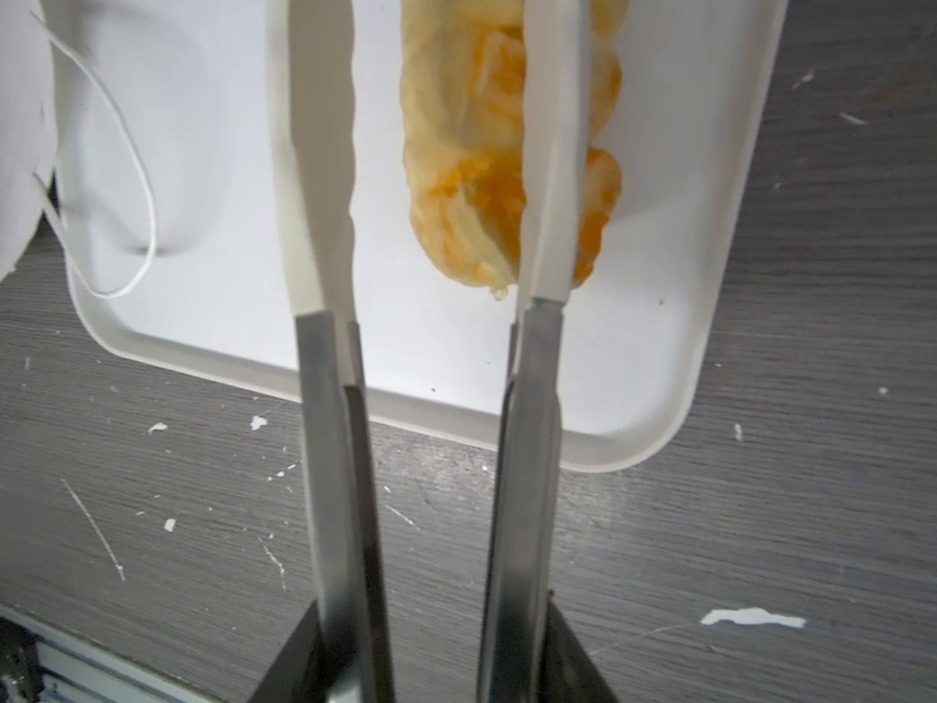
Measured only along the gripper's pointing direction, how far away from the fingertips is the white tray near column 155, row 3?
Approx. 193 mm
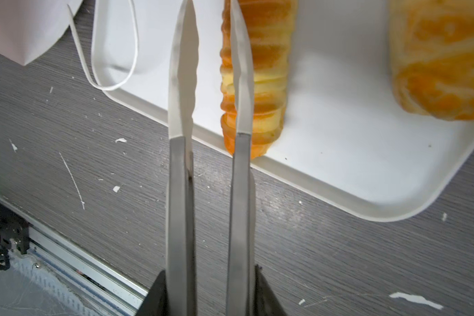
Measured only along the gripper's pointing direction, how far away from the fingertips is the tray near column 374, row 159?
Approx. 86 mm
